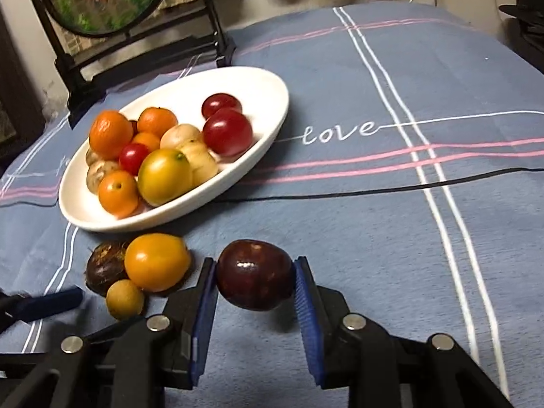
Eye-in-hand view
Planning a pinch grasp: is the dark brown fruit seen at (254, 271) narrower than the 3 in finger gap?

yes

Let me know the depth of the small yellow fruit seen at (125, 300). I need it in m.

0.161

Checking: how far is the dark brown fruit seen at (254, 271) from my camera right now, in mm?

104

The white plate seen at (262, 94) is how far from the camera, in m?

0.294

